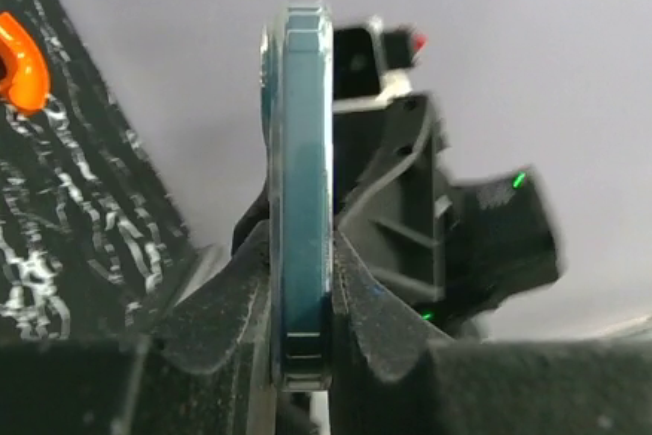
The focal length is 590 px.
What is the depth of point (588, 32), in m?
0.586
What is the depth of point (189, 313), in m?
0.089
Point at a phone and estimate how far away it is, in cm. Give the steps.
Pixel: (299, 182)
Opposite edges: (296, 3), (296, 389)
Size in pixels = 389 - 3 = 386 px
Real size ≈ 7.2 cm
Distance = focal length * real size / size in pixels = 590 * 7.2 / 386 = 11.0 cm
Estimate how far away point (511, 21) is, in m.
0.591
